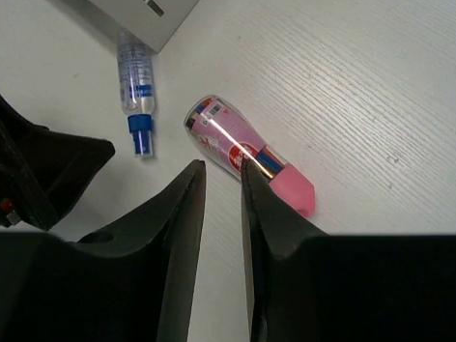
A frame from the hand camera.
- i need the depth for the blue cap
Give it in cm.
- Close to 36.6 centimetres.
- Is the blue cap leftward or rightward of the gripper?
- The answer is left.
